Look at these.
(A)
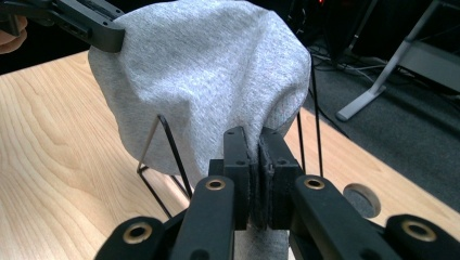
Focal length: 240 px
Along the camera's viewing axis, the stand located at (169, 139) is 17.8 cm out.
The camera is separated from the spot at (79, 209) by 27.6 cm.
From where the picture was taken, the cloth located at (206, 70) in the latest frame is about 16.2 cm away.
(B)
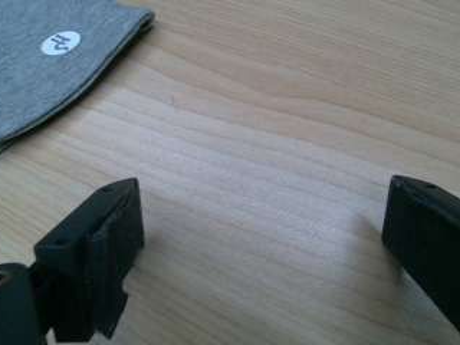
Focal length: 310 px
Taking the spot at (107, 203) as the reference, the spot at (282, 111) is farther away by 5.4 cm.
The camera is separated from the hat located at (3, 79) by 13.6 cm.
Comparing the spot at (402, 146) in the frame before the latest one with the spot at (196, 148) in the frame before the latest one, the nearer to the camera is the spot at (196, 148) in the frame before the latest one.
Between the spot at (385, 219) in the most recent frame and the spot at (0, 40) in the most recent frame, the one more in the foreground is the spot at (385, 219) in the most recent frame.
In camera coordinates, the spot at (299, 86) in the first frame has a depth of 11.5 cm.
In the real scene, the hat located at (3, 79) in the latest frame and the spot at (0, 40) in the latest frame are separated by 2.8 cm, point to point.
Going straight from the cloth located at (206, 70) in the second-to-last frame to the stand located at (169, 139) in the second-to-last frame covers 5.9 cm.
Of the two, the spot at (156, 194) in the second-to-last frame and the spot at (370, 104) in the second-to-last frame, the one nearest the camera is the spot at (156, 194) in the second-to-last frame.
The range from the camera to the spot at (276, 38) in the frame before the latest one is 13.0 cm.
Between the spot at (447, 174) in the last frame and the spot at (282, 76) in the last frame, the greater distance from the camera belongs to the spot at (282, 76) in the last frame.
